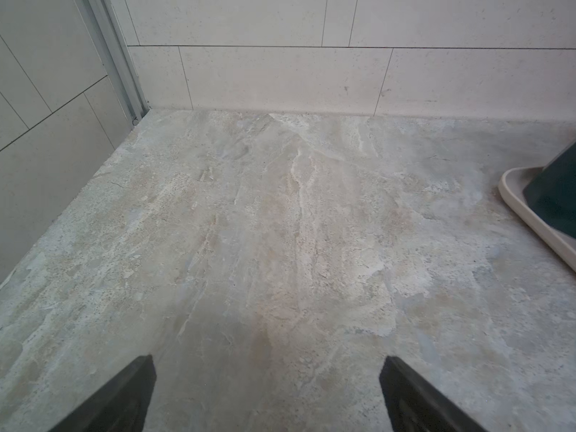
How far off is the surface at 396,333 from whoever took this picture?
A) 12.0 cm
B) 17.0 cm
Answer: B
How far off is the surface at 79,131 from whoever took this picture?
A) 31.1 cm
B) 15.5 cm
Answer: A
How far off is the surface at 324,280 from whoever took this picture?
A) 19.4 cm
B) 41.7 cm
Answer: A
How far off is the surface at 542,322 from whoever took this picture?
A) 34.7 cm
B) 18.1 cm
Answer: B
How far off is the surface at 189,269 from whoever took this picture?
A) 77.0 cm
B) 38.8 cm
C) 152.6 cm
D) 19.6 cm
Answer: D
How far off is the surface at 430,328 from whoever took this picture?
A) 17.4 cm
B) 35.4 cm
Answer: A
